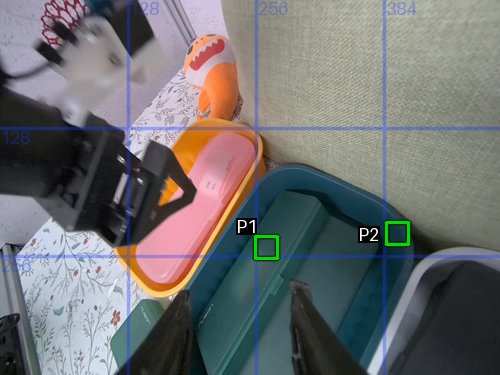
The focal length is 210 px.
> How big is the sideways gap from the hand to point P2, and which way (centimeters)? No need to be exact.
Close to 14 centimeters right.
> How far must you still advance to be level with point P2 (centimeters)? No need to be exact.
Approx. 9 centimeters.
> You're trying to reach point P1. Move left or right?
From what I can see, right.
